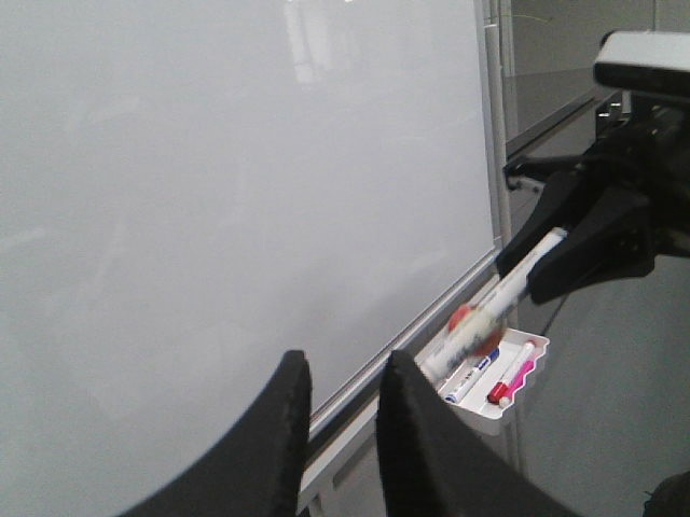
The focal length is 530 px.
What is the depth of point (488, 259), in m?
0.751
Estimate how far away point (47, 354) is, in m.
0.287
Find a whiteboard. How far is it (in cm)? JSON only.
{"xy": [243, 182], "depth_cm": 38.7}
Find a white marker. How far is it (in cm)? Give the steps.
Pixel: (478, 325)
Opposite edges: (487, 295), (506, 314)
Size in pixels = √((506 − 487)² + (314 − 295)²) = 27 px
Real size ≈ 1.3 cm
Depth = focal length × real size ÷ size in pixels = 530 × 1.3 ÷ 27 = 25.5 cm
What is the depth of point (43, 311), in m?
0.284
